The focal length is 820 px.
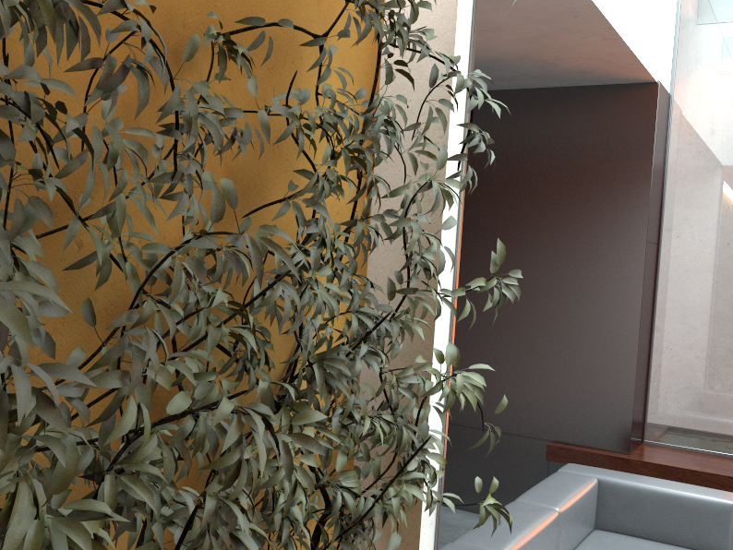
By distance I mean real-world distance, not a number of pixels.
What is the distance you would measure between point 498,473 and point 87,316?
473 cm

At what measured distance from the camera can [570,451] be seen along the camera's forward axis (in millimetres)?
5399

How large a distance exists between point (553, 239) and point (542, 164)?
1.70ft

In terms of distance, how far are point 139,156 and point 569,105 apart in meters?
4.60

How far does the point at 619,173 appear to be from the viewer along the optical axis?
5379 millimetres

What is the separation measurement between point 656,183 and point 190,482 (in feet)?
14.4

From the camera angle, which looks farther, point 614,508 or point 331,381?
point 614,508

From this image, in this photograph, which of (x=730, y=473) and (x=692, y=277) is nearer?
(x=730, y=473)

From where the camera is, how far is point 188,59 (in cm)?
137

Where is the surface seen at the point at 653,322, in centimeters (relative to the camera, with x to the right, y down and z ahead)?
(198, 33, 570)

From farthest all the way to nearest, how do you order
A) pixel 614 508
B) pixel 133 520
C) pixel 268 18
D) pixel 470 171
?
pixel 614 508 → pixel 470 171 → pixel 268 18 → pixel 133 520

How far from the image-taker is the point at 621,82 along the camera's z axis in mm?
5354

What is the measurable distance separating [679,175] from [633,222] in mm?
629

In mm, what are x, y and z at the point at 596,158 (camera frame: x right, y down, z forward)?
(1517, -769, 5452)

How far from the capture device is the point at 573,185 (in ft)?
18.1

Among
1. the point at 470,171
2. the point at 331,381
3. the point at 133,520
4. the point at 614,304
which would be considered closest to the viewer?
the point at 133,520

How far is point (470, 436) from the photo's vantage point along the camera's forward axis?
585 centimetres

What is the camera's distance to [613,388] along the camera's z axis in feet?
17.6

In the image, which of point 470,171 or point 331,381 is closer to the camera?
point 331,381

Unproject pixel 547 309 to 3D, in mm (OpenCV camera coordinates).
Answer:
(1231, 236, 5588)

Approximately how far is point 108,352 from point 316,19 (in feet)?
4.71

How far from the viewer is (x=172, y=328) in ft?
3.75

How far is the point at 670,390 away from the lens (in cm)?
565
